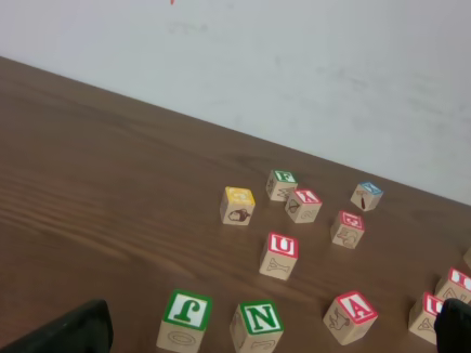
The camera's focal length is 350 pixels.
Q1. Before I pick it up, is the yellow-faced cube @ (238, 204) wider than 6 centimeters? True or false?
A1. false

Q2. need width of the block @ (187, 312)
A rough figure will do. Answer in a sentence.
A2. A gripper closing on the block @ (187, 312) needs an opening of about 3 centimeters.

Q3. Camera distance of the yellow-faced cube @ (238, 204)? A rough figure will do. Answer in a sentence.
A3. Looking through the camera, the yellow-faced cube @ (238, 204) is about 39 centimeters away.

